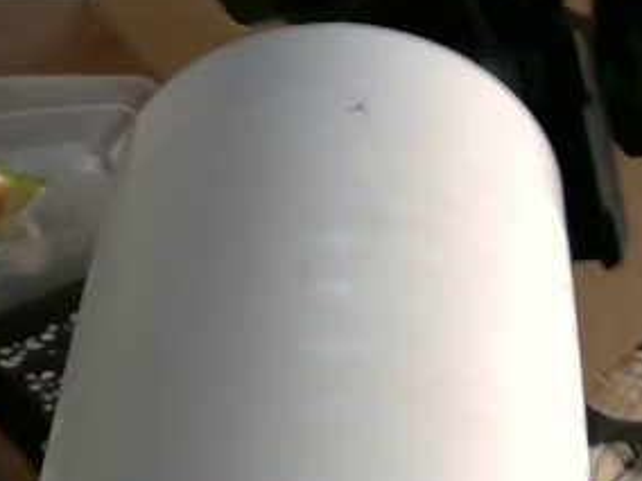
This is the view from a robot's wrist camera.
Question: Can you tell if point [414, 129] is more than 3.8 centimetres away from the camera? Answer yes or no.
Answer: Yes

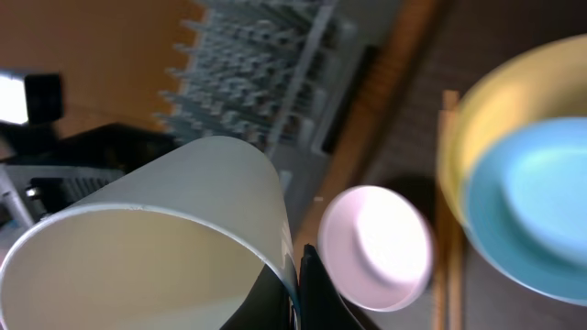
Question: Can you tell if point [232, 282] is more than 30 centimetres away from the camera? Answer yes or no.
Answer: No

